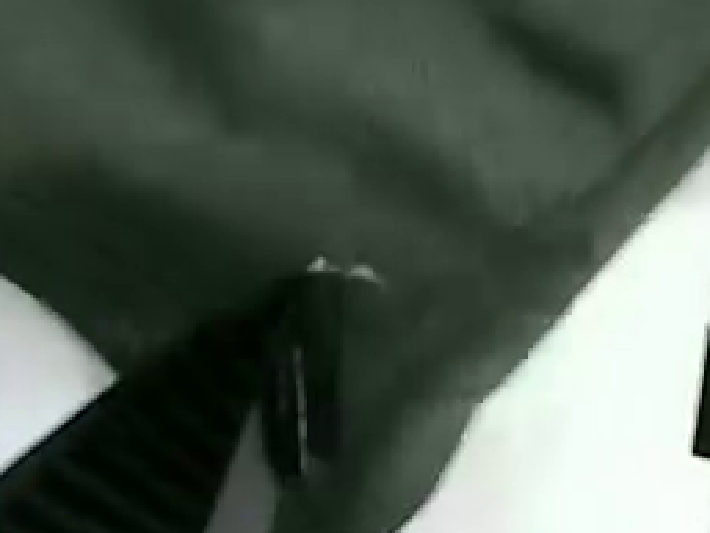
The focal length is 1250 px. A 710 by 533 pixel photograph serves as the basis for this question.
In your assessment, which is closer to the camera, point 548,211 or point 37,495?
point 37,495

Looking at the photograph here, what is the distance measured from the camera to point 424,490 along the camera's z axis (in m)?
0.185

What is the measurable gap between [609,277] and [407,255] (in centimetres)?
2.6

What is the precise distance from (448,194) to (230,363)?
48mm

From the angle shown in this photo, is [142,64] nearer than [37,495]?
No

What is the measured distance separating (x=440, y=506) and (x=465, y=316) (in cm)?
3.5

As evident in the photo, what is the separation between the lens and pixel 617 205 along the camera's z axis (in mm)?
157

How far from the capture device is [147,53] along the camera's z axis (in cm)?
14.6

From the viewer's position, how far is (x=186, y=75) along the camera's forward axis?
148mm

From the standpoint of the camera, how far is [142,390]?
113mm

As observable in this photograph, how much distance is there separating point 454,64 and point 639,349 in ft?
0.162

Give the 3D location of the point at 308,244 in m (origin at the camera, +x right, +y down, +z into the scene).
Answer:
(-0.006, -0.003, 0.161)

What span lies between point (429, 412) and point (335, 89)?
0.166 ft

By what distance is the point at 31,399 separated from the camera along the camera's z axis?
0.172m

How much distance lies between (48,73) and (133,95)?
0.010 meters

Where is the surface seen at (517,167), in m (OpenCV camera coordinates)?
(0.020, -0.012, 0.155)

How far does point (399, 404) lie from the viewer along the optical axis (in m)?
0.174

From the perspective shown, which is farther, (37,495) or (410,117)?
(410,117)

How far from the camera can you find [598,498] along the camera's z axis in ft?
0.616

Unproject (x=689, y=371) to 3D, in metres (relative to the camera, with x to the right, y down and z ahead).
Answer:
(0.046, 0.014, 0.174)

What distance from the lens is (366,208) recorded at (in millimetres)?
159
